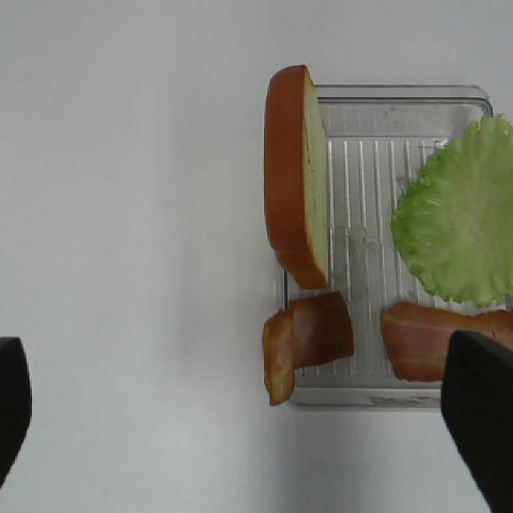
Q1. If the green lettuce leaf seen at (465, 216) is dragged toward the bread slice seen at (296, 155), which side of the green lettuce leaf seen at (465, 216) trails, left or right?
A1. right

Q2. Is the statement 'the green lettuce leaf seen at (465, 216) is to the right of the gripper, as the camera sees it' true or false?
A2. true

